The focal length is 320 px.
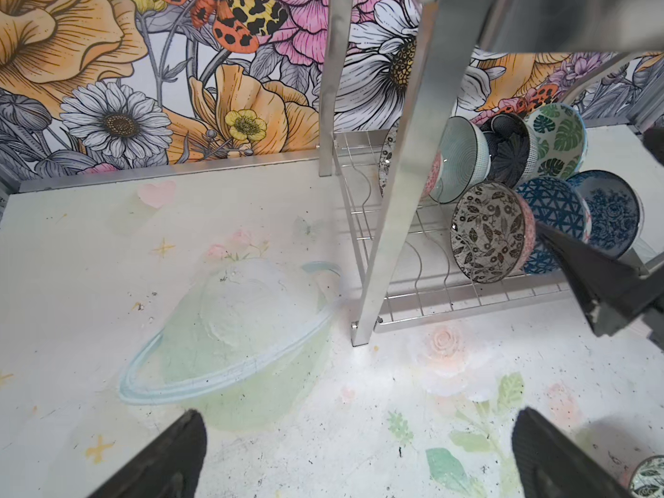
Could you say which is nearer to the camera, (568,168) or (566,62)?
(568,168)

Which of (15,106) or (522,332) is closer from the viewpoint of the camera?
(522,332)

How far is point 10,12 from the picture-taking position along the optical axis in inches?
14.38

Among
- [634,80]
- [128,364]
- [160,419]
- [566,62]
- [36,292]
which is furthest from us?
[634,80]

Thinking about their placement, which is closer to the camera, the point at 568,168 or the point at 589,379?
the point at 589,379

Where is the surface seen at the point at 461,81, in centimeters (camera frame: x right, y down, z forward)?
(5.3, -6.3, 12.4)

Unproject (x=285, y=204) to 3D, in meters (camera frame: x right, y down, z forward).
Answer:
(-0.069, -0.064, 0.496)

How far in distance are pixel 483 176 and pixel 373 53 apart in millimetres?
230

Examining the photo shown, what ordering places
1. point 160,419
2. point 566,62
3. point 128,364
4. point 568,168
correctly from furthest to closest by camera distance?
point 566,62 → point 568,168 → point 128,364 → point 160,419

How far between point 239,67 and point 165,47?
0.085 m

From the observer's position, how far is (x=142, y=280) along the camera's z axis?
0.429 meters

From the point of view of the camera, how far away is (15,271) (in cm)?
43.2

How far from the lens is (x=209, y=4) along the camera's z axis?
1.259ft

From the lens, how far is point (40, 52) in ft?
1.309

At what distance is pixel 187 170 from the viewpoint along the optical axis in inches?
21.08

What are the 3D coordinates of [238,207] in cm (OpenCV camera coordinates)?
(-13.7, -5.7, 49.0)

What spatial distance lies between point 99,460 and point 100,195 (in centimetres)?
32.9

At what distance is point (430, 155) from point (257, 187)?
394 millimetres

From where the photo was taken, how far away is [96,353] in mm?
384

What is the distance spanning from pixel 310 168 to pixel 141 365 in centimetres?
34.3

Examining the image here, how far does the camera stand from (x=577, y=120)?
409 millimetres

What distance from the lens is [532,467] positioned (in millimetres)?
84

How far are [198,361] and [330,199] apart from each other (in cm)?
27.3
